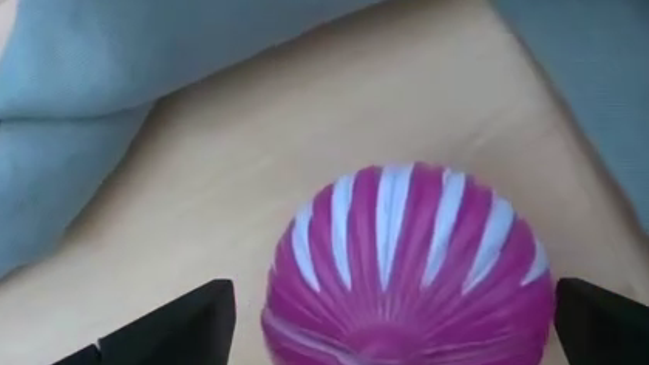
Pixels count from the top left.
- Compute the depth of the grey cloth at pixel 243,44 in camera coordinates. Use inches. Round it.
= 4
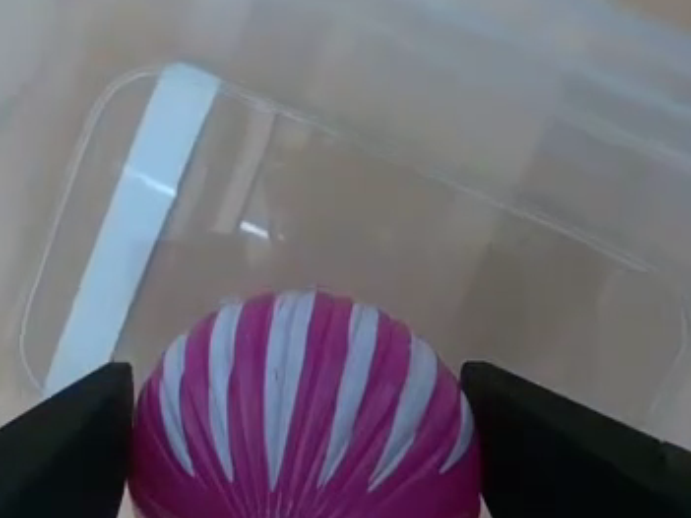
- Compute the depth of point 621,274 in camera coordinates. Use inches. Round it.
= 5
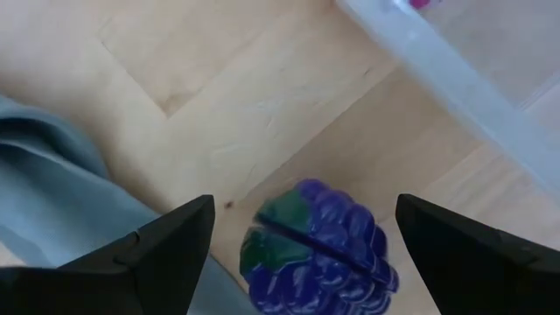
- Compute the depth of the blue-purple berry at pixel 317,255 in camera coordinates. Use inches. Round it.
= 3
